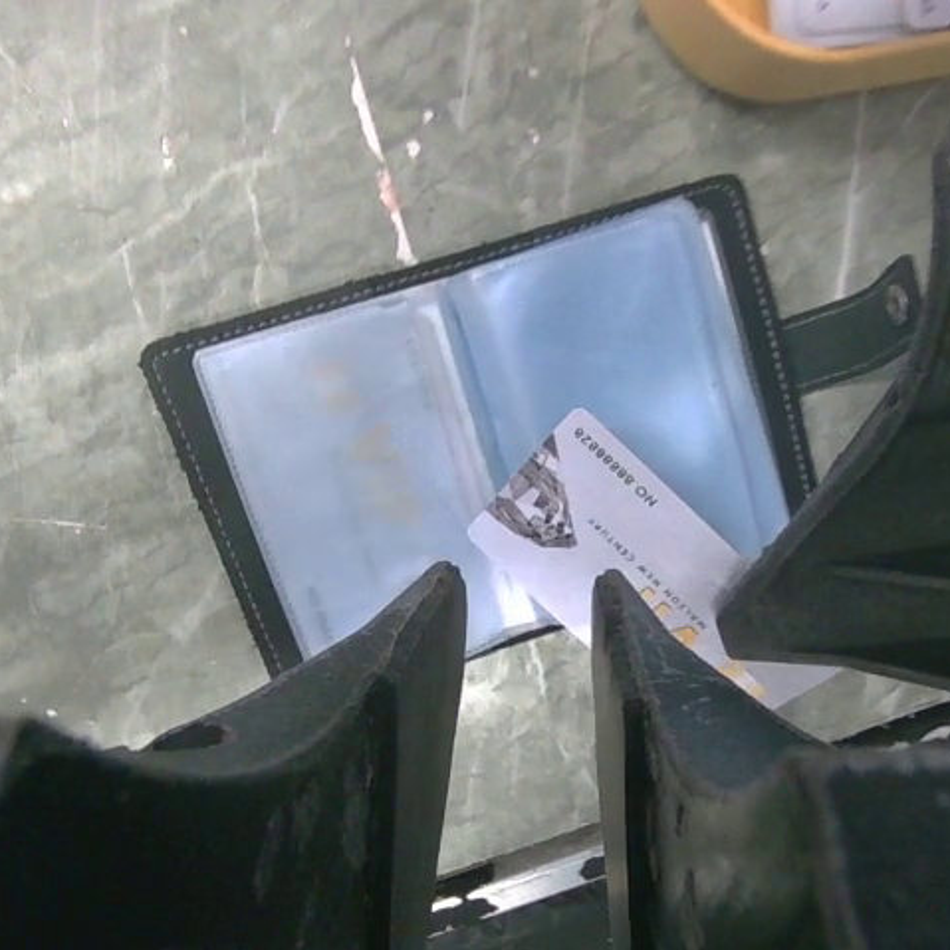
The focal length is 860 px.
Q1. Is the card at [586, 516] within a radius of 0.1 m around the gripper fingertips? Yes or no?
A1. Yes.

